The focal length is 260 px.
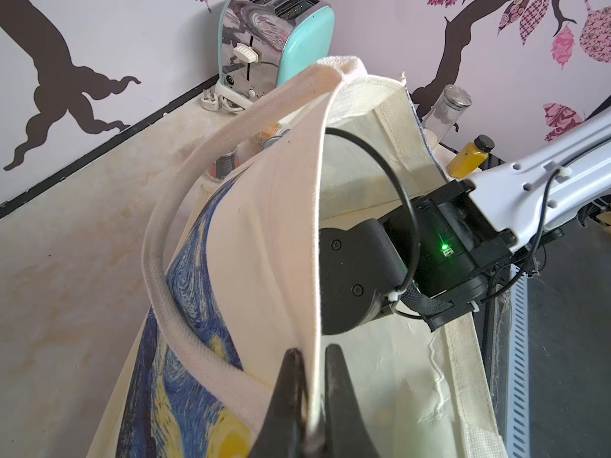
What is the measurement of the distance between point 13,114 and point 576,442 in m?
0.963

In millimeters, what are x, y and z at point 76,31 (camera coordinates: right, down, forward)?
(-348, -280, 379)

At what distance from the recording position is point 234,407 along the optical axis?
0.408 feet

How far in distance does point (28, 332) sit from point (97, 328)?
0.072 metres

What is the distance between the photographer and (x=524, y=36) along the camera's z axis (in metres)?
0.545

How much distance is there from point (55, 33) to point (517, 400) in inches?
34.44

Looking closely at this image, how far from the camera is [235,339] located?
0.442 ft

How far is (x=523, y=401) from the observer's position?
417 millimetres

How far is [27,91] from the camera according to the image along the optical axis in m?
0.363

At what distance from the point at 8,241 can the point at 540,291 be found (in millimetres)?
927

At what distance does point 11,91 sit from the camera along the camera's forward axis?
13.73 inches

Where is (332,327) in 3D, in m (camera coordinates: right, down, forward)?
(0.016, 0.054, 0.152)

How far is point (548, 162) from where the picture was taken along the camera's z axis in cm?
19.4

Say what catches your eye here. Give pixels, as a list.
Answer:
- strap handle (153, 250)
- canvas bag (288, 206)

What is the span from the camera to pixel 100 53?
1.375 feet

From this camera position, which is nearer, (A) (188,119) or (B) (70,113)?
(B) (70,113)

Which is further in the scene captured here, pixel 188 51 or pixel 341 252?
pixel 188 51

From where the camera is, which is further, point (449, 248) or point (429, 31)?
point (429, 31)
